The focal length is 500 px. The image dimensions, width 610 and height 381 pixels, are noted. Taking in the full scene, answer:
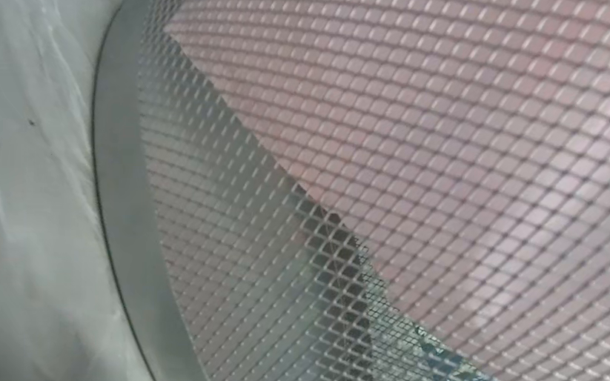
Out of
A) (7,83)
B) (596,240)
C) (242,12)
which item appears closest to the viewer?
(596,240)

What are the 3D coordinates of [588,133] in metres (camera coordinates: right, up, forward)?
(0.053, 0.009, 0.099)

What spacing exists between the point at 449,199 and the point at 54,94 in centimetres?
10.5

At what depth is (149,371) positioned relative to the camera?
0.135 metres

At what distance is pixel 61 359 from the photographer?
0.108m

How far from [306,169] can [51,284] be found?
0.217ft

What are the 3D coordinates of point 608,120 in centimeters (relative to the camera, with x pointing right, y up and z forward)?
(5.5, 1.1, 9.7)

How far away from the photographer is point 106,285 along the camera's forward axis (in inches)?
5.14

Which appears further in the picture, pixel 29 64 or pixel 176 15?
pixel 176 15

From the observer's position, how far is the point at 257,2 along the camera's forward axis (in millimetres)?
141

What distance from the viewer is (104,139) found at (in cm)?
14.3

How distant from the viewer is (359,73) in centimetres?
12.0

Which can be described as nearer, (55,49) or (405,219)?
(405,219)

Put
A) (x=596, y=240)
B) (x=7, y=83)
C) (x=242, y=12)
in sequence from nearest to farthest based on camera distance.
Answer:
(x=596, y=240) < (x=7, y=83) < (x=242, y=12)

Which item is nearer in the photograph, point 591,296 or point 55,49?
point 591,296

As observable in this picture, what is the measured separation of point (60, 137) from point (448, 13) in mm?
98

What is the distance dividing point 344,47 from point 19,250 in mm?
85

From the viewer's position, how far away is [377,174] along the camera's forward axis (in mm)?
117

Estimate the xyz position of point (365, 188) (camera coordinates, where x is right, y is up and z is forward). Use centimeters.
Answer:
(1.4, -0.1, 11.8)

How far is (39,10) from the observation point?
0.464 ft

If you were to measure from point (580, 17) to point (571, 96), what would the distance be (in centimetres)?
1.3

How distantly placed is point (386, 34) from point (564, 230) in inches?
2.11

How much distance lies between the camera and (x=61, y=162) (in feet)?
0.425
